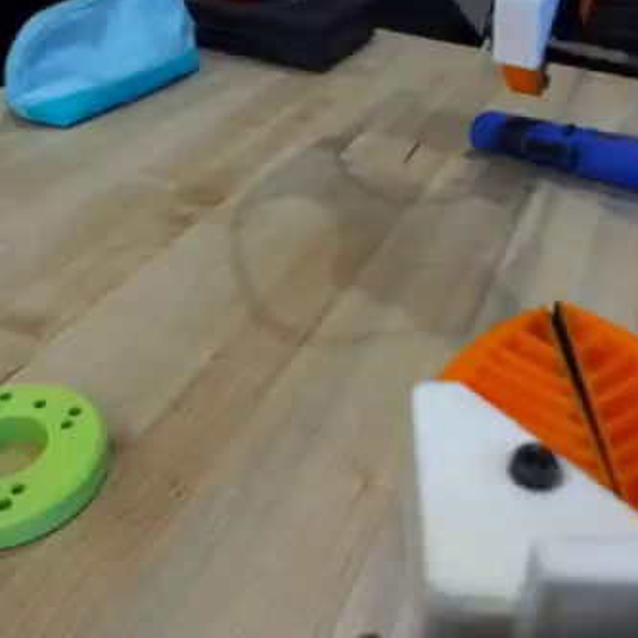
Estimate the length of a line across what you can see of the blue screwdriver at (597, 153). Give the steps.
Physical size ~ 4.1 cm
Opposite edges: (593, 179), (602, 132)
Size in the image = sqrt((602 - 593)**2 + (179 - 132)**2) = 48 px
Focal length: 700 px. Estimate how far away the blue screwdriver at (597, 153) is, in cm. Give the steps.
Distance from the camera = focal length * physical size / size in the image = 700 * 4.1 / 48 = 59.8 cm
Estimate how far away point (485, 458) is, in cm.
11.4
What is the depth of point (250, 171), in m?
0.603
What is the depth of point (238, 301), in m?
0.459
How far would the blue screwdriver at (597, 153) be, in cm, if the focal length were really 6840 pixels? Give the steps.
Distance from the camera = focal length * physical size / size in the image = 6840 * 4.1 / 48 = 584.2 cm
